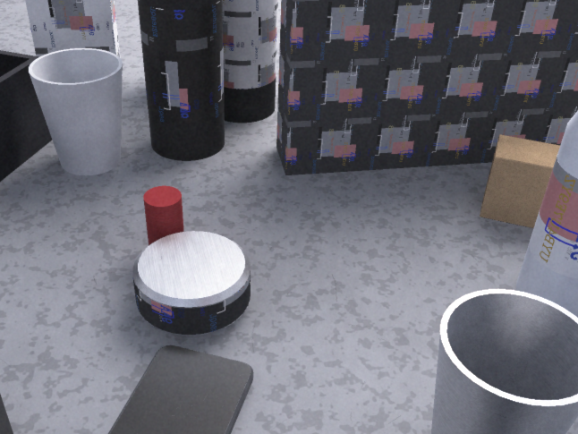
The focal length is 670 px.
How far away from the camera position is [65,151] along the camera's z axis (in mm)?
620

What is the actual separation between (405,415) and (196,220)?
0.255m

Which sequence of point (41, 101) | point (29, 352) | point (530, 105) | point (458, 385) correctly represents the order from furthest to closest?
point (530, 105) > point (41, 101) > point (29, 352) > point (458, 385)

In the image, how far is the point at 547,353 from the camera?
36.1 cm

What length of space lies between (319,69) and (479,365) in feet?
1.017

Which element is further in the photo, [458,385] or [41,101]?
[41,101]

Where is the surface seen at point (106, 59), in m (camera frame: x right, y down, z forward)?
(-0.172, -0.149, 0.632)

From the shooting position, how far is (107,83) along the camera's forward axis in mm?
588

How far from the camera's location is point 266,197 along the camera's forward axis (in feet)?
2.026

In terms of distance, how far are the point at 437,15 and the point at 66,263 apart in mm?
373

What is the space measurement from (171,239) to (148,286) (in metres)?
0.055

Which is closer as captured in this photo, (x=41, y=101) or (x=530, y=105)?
(x=41, y=101)

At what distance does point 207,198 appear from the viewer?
61.3 centimetres

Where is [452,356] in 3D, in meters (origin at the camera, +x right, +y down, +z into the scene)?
(0.077, 0.066, 0.319)

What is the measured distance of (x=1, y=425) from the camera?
1.246 ft

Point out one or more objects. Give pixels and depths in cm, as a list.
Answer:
- can (191, 283): 46.3 cm
- cup (81, 106): 58.6 cm
- box (434, 60): 60.6 cm

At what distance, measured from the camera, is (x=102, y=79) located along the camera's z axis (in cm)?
58.0

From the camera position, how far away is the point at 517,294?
1.171ft
